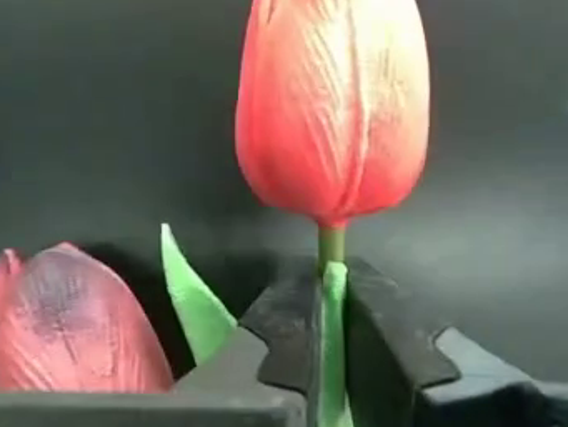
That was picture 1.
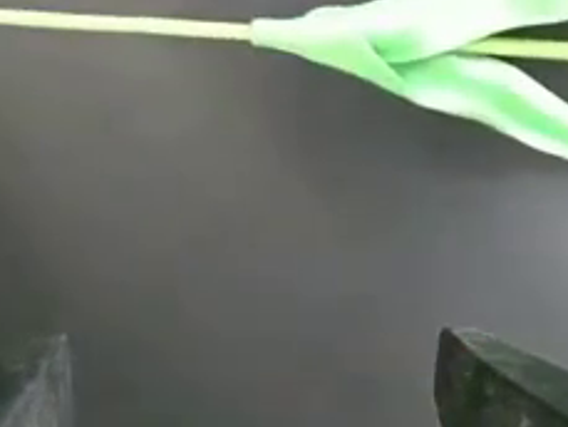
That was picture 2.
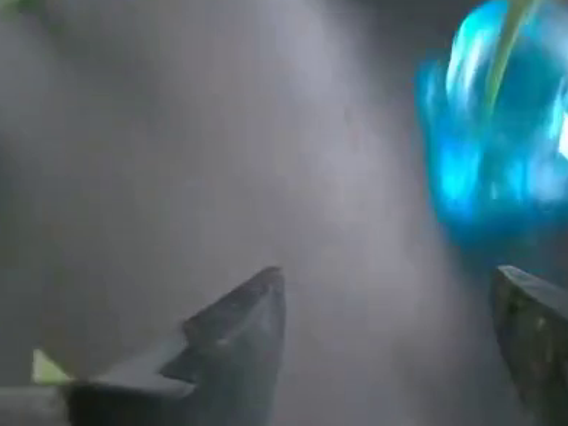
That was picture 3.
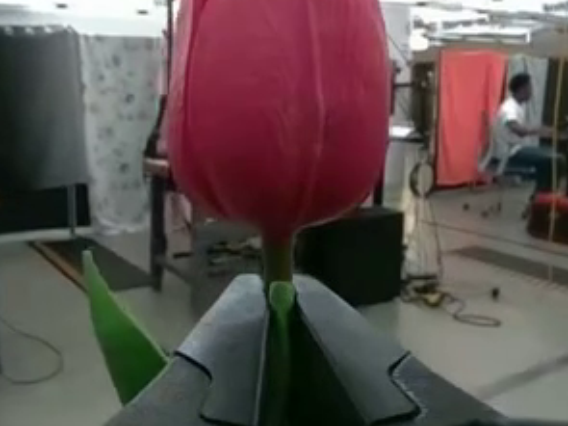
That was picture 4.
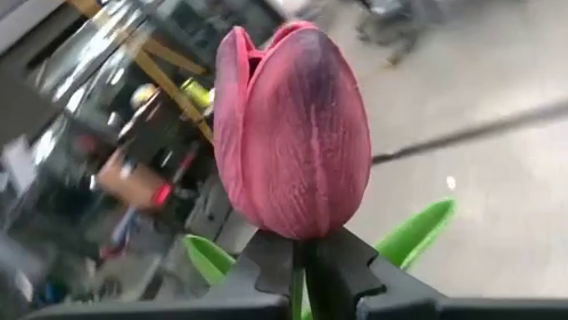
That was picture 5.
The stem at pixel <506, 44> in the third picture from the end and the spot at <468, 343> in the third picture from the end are 154 mm apart.
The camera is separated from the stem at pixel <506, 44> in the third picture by 145 mm.
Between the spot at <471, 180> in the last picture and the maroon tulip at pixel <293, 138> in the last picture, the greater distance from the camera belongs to the spot at <471, 180> in the last picture.
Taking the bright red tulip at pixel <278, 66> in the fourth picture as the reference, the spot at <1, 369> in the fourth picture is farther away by 2763 mm.
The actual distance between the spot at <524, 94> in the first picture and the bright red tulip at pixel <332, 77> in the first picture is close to 85 mm.
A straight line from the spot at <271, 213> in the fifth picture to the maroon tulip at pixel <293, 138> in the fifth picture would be 18 mm long.
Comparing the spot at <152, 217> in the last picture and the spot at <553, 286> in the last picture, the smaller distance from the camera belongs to the spot at <553, 286> in the last picture.
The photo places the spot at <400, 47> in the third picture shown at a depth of 286 mm.
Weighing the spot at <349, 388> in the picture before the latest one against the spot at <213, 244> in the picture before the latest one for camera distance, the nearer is the spot at <349, 388> in the picture before the latest one.
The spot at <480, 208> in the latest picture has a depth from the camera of 1530 mm.
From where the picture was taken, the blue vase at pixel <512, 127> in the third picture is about 151 mm away.
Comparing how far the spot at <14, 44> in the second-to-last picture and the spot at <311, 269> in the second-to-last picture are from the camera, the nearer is the spot at <311, 269> in the second-to-last picture.
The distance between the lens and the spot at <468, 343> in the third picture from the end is 234 mm.
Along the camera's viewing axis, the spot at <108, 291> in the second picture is 246 mm out.
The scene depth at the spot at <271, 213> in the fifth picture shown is 85 mm.
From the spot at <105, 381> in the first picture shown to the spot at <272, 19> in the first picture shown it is 72 mm.
